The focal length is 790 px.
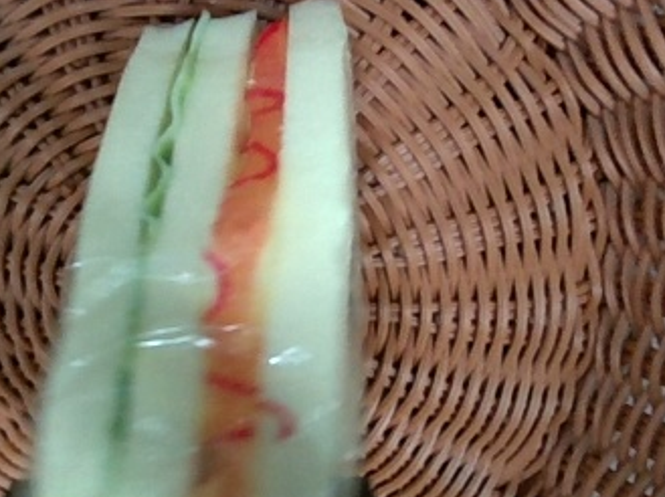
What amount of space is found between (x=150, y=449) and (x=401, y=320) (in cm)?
9.2

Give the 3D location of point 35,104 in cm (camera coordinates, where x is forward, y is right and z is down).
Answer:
(19.2, -7.5, -3.6)

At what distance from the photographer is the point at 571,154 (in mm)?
196

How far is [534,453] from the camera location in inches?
8.60

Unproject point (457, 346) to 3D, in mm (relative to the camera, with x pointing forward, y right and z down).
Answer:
(209, 33, 25)

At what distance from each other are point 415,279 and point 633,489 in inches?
2.92

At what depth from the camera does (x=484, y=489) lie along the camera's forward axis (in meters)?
0.222

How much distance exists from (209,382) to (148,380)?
1.0 centimetres

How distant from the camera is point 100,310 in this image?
13.7cm

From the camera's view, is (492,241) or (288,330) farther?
(492,241)

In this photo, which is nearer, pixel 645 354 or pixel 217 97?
pixel 217 97

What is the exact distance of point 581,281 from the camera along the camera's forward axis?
0.206 metres

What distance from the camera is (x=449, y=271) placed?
8.00 inches

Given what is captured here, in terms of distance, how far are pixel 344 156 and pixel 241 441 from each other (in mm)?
56

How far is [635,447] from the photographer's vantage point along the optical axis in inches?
7.92

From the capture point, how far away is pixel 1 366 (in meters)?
0.212

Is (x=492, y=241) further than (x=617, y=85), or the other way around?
(x=492, y=241)

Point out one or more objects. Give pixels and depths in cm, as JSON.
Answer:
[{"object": "sandwich", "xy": [209, 326], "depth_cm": 13.5}]
